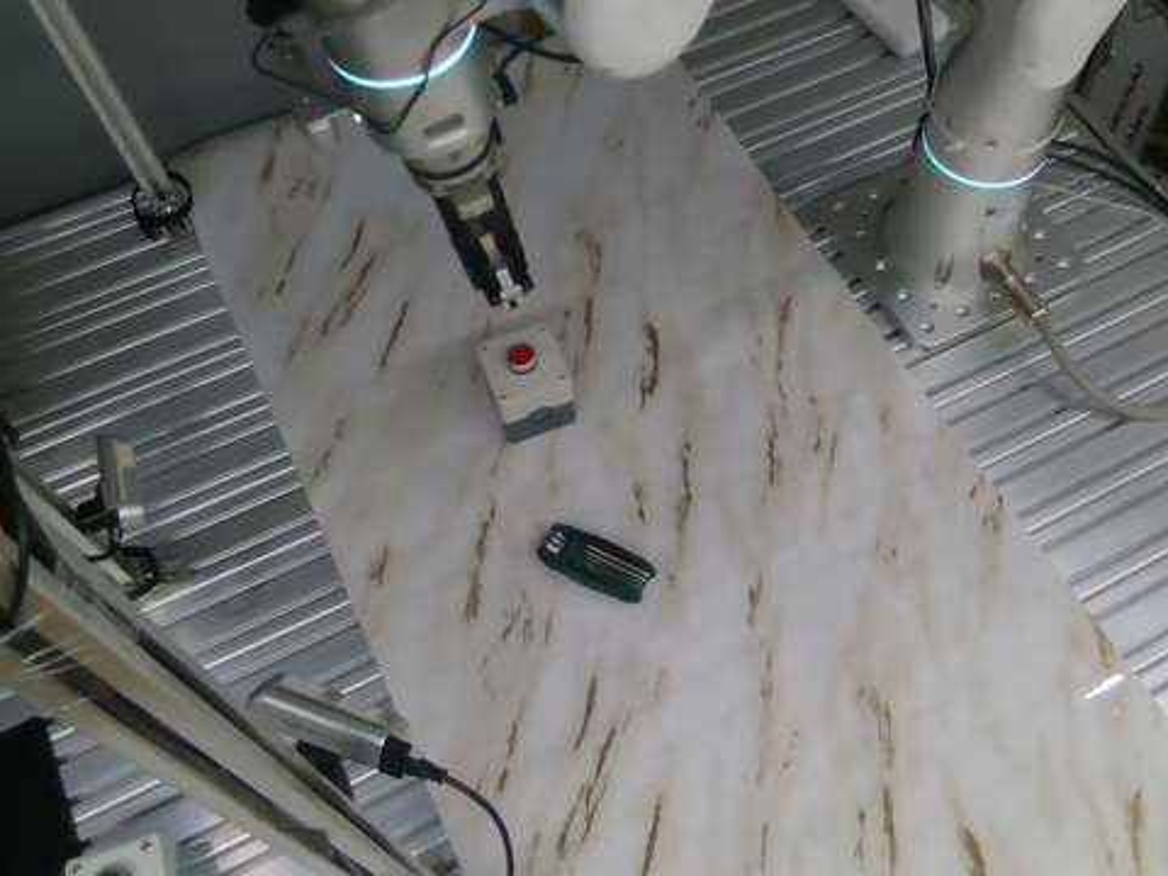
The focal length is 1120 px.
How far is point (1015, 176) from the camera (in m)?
1.086
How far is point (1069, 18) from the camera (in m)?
0.907
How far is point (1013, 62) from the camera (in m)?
0.957
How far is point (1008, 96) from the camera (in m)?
0.992
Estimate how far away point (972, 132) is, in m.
1.042
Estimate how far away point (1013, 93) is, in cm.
98.9
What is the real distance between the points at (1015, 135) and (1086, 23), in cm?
12.7
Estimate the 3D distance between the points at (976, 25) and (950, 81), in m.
0.067
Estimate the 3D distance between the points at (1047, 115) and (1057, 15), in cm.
13.7
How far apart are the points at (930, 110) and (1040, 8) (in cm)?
19.9
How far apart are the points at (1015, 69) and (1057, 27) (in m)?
0.058
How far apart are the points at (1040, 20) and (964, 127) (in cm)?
15.3
